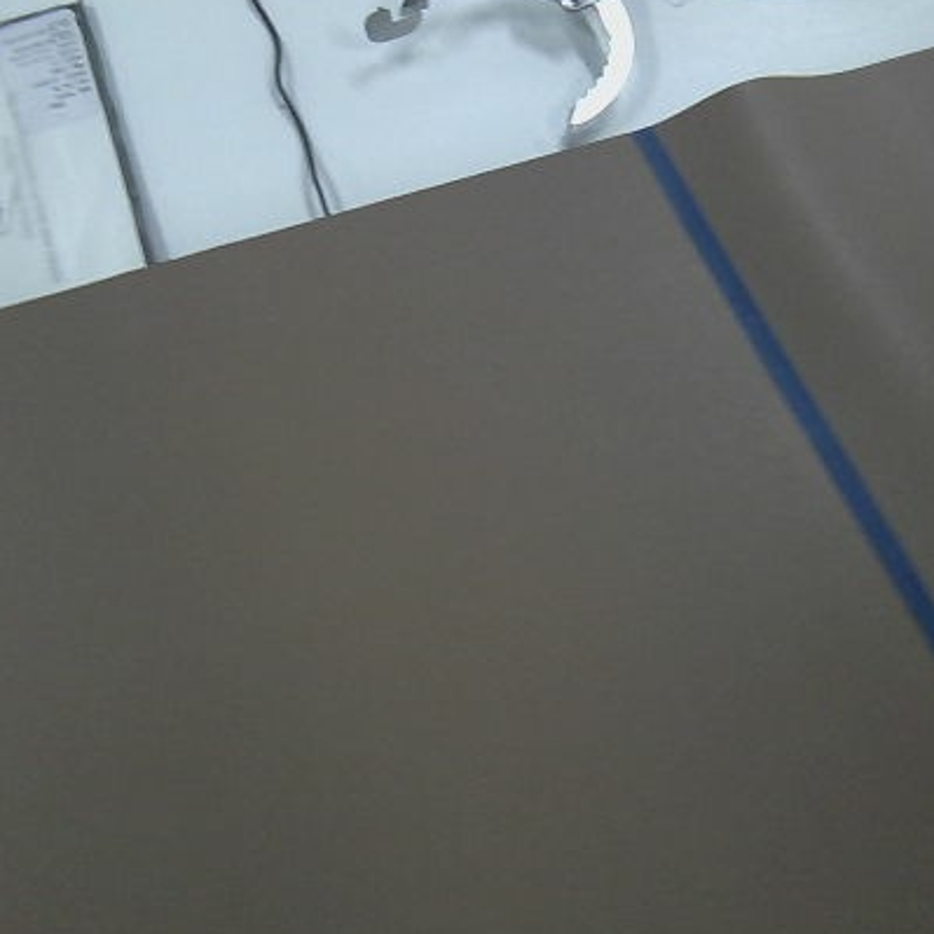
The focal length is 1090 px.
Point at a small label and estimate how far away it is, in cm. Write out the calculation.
Location: (43, 52)
Edges: (5, 82), (88, 59)
Span in the image = √((88 - 5)² + (82 - 59)²) = 86 px
Actual span ≈ 5.1 cm
Depth = focal length × actual span / span in the image = 1090 × 5.1 / 86 = 64.6 cm
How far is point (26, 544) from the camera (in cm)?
40.1
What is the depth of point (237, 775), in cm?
36.0
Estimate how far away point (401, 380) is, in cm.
42.6
